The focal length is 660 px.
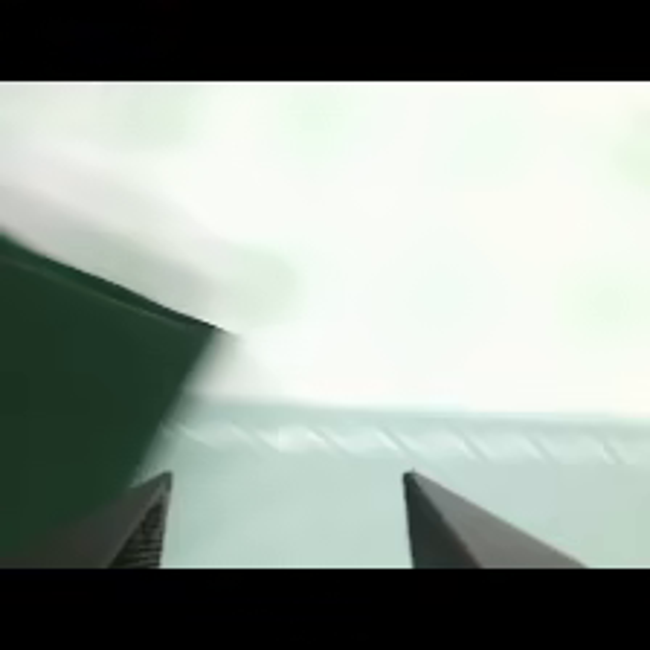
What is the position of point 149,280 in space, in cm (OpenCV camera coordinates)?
(-6.2, -3.8, 31.3)

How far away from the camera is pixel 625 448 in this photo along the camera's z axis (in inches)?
12.77

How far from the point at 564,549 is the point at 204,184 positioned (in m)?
0.249

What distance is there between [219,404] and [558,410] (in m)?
0.164

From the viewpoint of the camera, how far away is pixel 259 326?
31.6 centimetres

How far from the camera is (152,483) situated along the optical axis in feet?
0.597

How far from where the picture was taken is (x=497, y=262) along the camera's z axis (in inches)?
12.40

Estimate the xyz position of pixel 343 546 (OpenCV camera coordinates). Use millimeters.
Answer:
(30, 91, 326)

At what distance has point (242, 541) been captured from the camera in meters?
0.327

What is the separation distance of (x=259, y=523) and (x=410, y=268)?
14.4 cm

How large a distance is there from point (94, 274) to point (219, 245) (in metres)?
0.060

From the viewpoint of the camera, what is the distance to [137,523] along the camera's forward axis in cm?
15.9

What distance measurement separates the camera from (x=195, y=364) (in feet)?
1.046

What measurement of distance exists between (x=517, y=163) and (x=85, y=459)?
248mm

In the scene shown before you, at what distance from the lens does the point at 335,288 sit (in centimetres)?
31.5

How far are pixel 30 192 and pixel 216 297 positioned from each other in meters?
0.097

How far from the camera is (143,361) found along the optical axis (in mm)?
318

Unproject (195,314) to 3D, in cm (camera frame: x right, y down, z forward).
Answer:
(-4.1, -2.2, 31.5)
